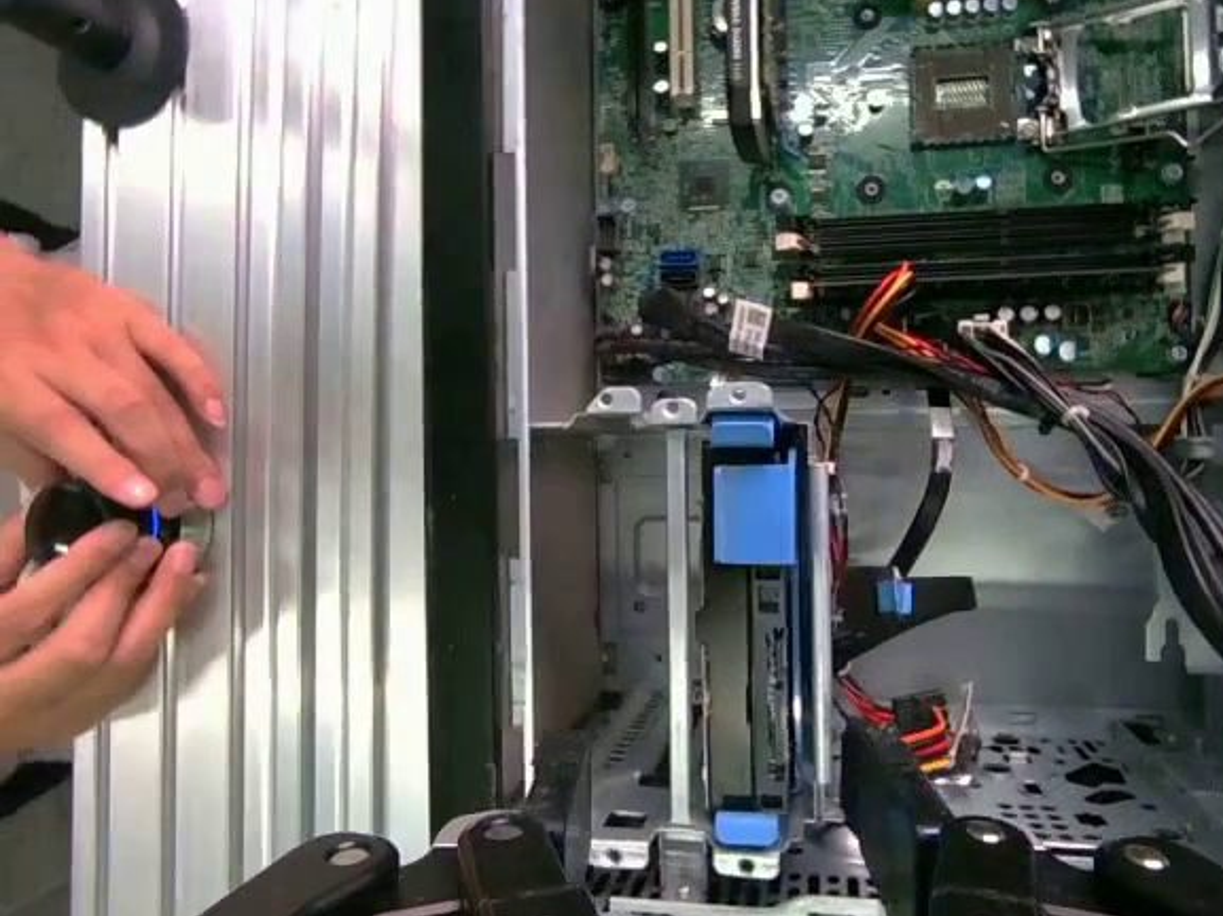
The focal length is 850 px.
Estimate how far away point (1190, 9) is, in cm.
31.5
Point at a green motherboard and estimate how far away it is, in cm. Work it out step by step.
Location: (901, 153)
Endpoints: (598, 144), (1179, 144)
Size in pixels = 1179 - 598 = 581 px
Physical size ≈ 23.9 cm
Depth = focal length * physical size / size in pixels = 850 * 23.9 / 581 = 35.0 cm
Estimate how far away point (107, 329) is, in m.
0.402
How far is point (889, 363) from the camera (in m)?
0.288
